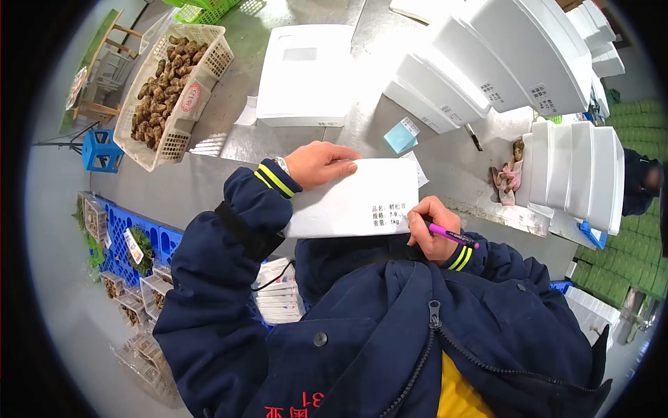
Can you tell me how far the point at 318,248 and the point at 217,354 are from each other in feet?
0.94

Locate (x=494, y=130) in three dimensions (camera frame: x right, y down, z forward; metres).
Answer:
(0.527, -0.285, 0.609)

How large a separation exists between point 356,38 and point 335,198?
0.59 m

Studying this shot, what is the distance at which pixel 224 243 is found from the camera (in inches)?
8.01

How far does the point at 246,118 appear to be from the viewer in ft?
1.79

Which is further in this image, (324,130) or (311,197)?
(324,130)

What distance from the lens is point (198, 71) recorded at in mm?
390

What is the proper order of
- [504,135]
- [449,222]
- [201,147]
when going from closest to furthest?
[449,222] → [201,147] → [504,135]

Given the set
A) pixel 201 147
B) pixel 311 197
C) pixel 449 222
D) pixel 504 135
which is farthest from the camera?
pixel 504 135

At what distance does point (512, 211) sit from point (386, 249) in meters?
0.66

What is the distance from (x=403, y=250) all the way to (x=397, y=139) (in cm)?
34.9

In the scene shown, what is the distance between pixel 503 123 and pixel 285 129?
0.77 meters

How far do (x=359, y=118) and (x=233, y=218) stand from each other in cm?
48.6

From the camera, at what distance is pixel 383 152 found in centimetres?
60.4

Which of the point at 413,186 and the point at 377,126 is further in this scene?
the point at 377,126

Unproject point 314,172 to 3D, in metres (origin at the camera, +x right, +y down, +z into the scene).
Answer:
(-0.046, -0.048, 0.273)

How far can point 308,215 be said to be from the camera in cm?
32.3

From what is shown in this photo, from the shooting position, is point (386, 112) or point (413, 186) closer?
point (413, 186)

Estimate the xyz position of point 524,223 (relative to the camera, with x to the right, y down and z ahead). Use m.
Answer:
(0.743, 0.063, 0.685)

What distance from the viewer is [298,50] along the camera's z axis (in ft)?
1.70

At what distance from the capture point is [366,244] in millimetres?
384

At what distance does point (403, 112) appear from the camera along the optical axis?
0.58m

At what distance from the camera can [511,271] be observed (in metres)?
0.27
